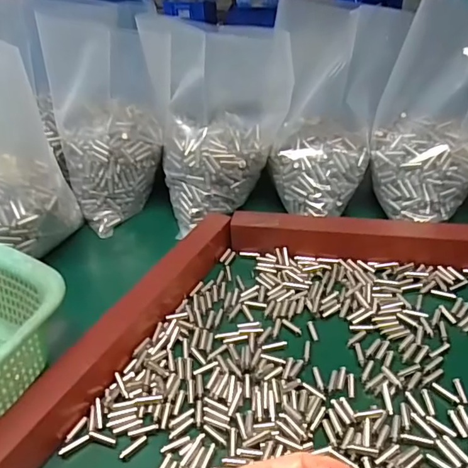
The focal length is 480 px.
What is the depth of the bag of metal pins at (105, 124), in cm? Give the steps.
Opposite edges: (54, 15), (106, 238)
Actual size ≈ 25.7 cm
Size in the image = √((106 - 54)² + (238 - 15)²) = 229 px
Distance from the camera = focal length × actual size / size in the image = 480 × 25.7 / 229 = 53.9 cm
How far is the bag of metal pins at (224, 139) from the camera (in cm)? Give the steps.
Opposite edges: (142, 15), (183, 237)
Actual size ≈ 24.7 cm
Size in the image = √((183 - 142)² + (237 - 15)²) = 226 px
Distance from the camera = focal length × actual size / size in the image = 480 × 24.7 / 226 = 52.5 cm
